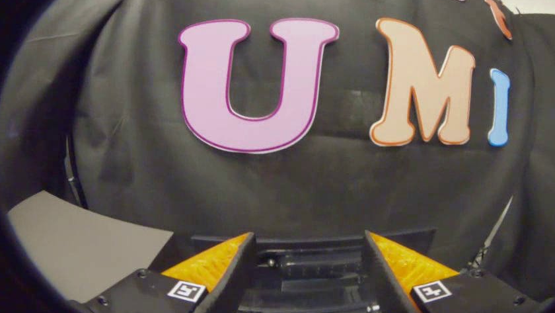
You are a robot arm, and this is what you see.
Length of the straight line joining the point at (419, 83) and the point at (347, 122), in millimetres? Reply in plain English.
A string stretched from the point at (419, 83) to the point at (347, 122) would measure 192 millimeters.

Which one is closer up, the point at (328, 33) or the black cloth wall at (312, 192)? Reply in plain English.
Of the point at (328, 33) and the black cloth wall at (312, 192), the one in front from the camera's view is the point at (328, 33).

